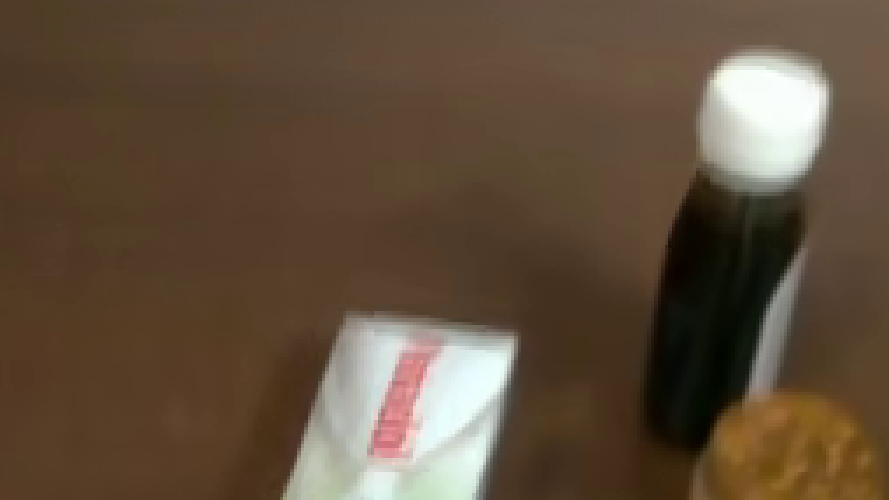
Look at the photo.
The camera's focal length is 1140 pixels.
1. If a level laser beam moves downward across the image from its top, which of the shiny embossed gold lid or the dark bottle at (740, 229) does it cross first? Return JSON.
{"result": "the dark bottle"}
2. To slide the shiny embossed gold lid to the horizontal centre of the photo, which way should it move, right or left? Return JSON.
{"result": "left"}
